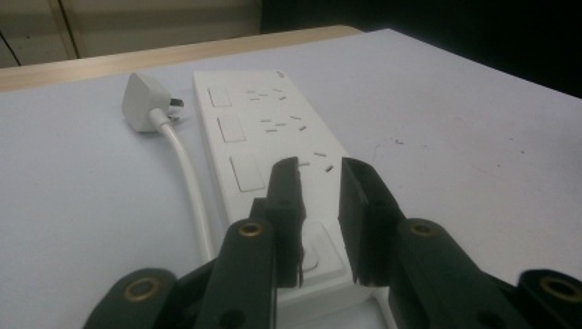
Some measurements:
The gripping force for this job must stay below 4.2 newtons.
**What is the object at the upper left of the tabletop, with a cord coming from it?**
A white electrical plug

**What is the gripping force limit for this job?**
The gripping force must stay below 4.2 newtons.

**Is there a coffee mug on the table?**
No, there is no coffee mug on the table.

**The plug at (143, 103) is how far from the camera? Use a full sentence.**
The plug at (143, 103) has a depth from the camera of 21.0 cm.

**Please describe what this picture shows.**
A dark gripper is held over a white object with sockets and switches on a pale tabletop, with a corded item lying beside it.

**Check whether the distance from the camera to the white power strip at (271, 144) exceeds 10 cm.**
yes

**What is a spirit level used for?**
It is used to check whether a surface is level or upright.

